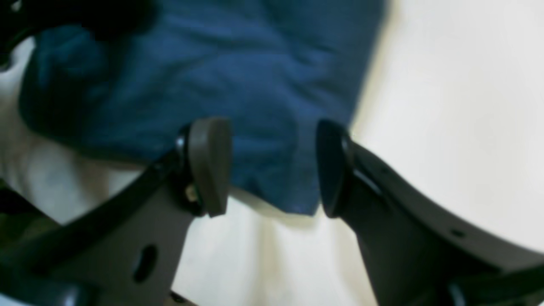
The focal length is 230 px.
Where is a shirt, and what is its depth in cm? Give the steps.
Position in the image: (255, 85)
Opposite edges: (59, 27), (353, 110)
Size in pixels = sqrt((353 - 59)^2 + (110 - 27)^2) = 305 px
Real size: about 24.2 cm
Distance from the camera = focal length * real size / size in pixels = 230 * 24.2 / 305 = 18.2 cm
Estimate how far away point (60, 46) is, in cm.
18.5
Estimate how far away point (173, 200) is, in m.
0.08
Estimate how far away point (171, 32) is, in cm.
18.4
